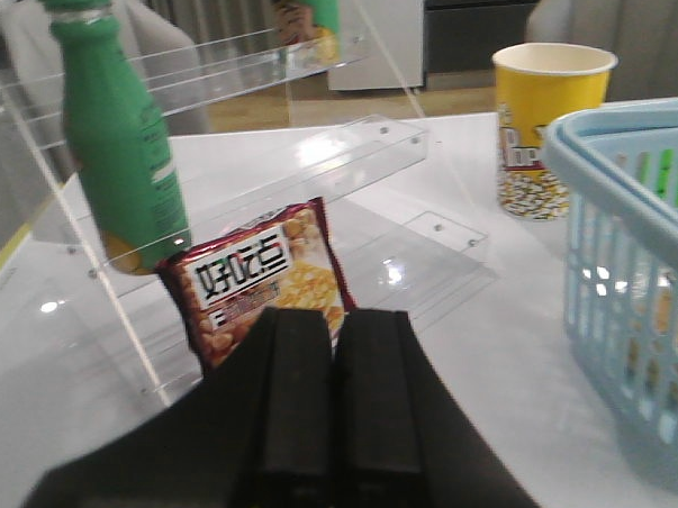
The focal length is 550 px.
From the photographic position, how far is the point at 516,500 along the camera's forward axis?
0.068 meters

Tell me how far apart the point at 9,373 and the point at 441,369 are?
1.193 feet

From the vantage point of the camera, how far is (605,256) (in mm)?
368

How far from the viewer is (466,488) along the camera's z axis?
0.069m

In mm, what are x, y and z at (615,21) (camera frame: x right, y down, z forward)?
(814, -684, 1606)

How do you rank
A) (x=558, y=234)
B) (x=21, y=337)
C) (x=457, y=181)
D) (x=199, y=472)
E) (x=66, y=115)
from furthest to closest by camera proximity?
(x=457, y=181), (x=558, y=234), (x=21, y=337), (x=66, y=115), (x=199, y=472)

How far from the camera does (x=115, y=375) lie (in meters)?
0.469

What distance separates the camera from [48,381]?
46.8 centimetres

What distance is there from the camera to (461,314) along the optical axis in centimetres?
51.1

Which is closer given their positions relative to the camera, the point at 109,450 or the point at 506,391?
the point at 109,450

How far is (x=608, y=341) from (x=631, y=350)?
15mm

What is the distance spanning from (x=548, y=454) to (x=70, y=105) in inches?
15.35

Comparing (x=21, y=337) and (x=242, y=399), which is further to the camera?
(x=21, y=337)

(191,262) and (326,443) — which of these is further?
(191,262)

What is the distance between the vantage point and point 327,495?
0.072 meters

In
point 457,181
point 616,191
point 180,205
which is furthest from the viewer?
point 457,181

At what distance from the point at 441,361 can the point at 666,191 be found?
0.225m

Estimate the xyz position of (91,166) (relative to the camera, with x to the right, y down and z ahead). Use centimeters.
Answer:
(-16.3, -5.8, 36.2)

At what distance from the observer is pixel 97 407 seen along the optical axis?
1.446 feet

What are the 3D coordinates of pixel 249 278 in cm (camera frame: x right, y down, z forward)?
(-6.6, 1.8, 40.4)

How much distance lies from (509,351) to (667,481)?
0.462 ft

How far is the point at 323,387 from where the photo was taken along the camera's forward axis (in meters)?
0.089

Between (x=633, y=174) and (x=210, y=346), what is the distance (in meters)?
0.345
